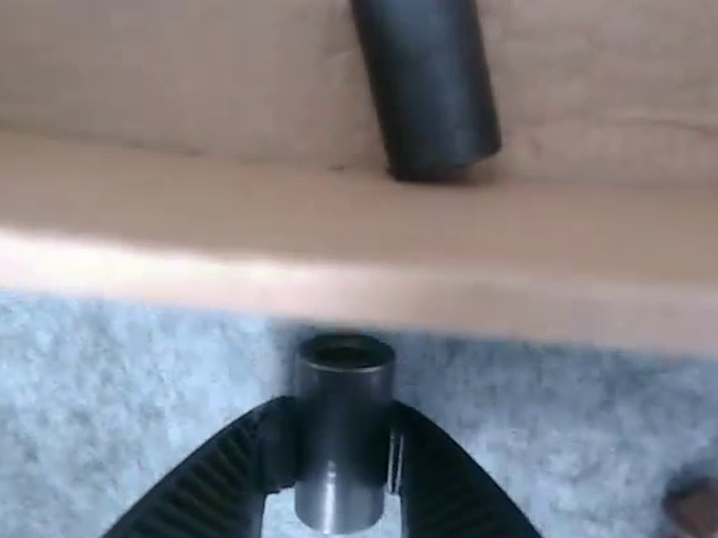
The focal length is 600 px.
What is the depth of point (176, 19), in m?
0.100
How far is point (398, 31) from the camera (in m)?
0.085
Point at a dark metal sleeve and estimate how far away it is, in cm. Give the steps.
Pixel: (425, 54)
Edge pixels: (373, 94), (488, 72)
Apparent span = √((488 − 373)² + (94 − 72)²) = 117 px
True span ≈ 1.7 cm
Depth = focal length × true span / apparent span = 600 × 1.7 / 117 = 8.7 cm
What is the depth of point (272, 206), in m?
0.062
